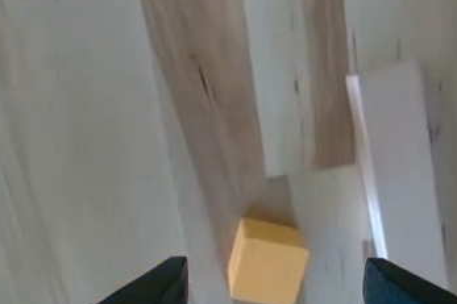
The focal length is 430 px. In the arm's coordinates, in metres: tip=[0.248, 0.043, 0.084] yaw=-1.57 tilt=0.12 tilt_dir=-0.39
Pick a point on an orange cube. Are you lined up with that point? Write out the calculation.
Orange cube: pixel (266, 262)
Going straight down, the gripper lands at: (255, 193)
Error right in the image ≈ 0.004 m
Error up in the image ≈ -0.025 m
Image right, in the arm's axes = (cos(yaw), sin(yaw)) = (cos(-1.57), sin(-1.57)) = (0.001, -1.000)
Image up, in the arm's axes = (-sin(yaw), cos(yaw)) = (1.000, 0.001)
Move = error right × image right + error up × image up = 0.004 × (0.001, -1.000) + (-0.025) × (1.000, 0.001) = (-0.025, -0.004) m
New position = tip + move = (0.248, 0.043) + (-0.025, -0.004) = (0.223, 0.039) m
Distance to move = √((-0.025)² + (-0.004)²) = 0.025 m
Lined up (within 0.02 m)? 0.025 ≥ 0.02, so no
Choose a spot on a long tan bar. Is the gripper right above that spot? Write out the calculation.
Long tan bar: pixel (401, 162)
Going straight down, the gripper lands at: (255, 193)
Error right in the image ≈ 0.069 m
Error up in the image ≈ 0.016 m
Image right, in the arm's axes = (cos(yaw), sin(yaw)) = (cos(-1.57), sin(-1.57)) = (0.001, -1.000)
Image up, in the arm's axes = (-sin(yaw), cos(yaw)) = (1.000, 0.001)
Move = error right × image right + error up × image up = 0.069 × (0.001, -1.000) + 0.016 × (1.000, 0.001) = (0.016, -0.069) m
New position = tip + move = (0.248, 0.043) + (0.016, -0.069) = (0.264, -0.026) m
Distance to move = √(0.016² + (-0.069)²) = 0.071 m
Lined up (within 0.02 m)? 0.071 ≥ 0.02, so no
